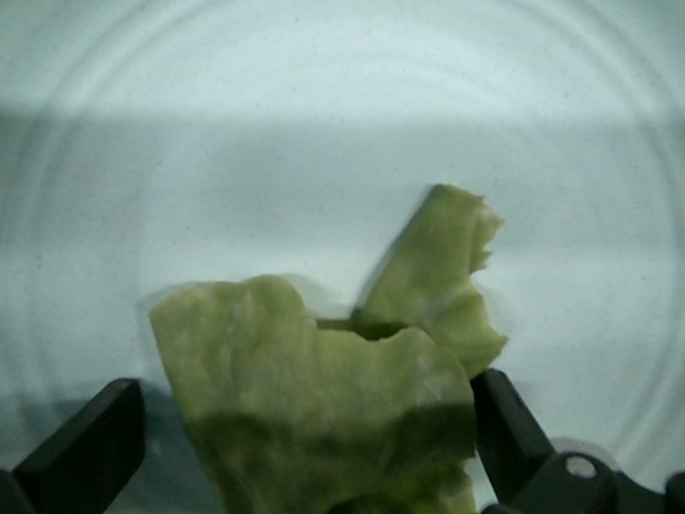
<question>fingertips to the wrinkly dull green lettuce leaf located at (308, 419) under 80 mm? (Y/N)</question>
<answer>Y.</answer>
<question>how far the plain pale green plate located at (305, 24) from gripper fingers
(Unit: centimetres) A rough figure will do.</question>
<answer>About 10 cm.</answer>
